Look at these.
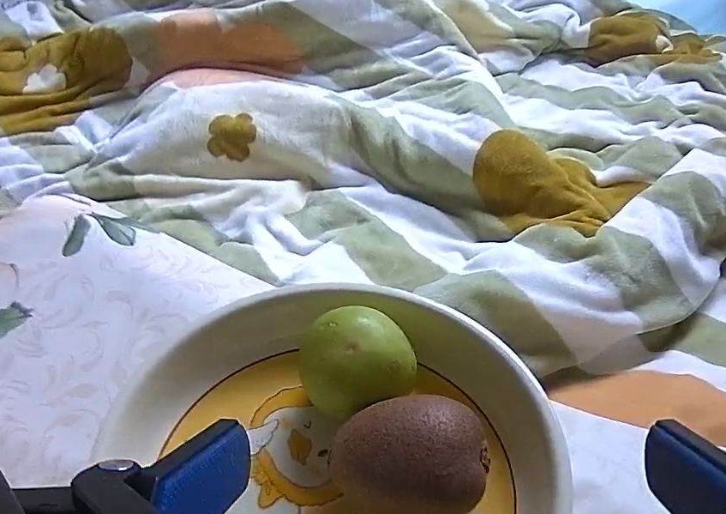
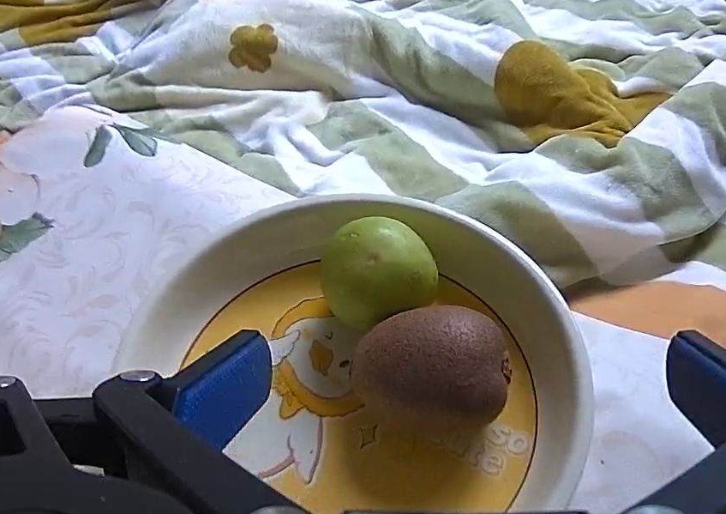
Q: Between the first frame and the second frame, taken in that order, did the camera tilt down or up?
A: down
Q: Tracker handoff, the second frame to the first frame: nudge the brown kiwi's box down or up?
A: down
